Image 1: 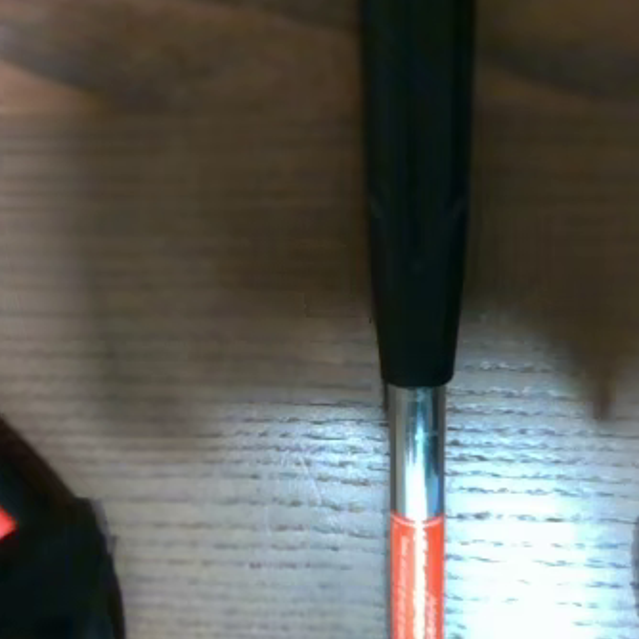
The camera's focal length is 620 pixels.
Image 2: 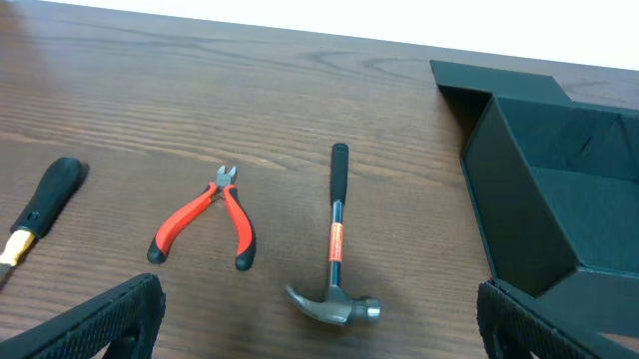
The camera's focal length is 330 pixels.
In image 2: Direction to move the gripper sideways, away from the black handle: right.
